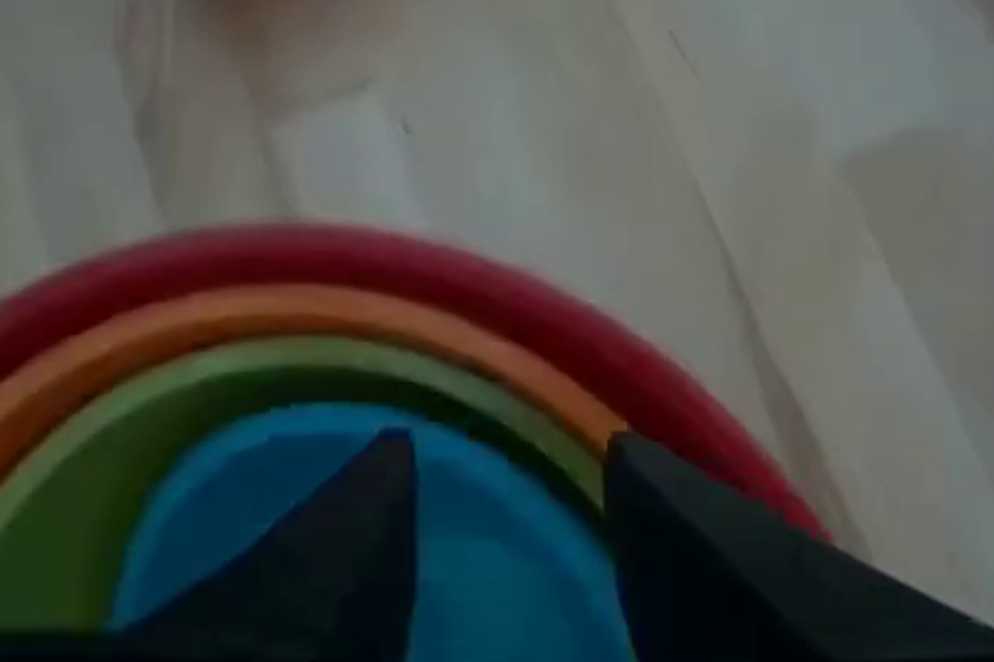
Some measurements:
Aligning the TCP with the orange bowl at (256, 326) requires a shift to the left.
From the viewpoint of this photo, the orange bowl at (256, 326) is 18 centimeters away.
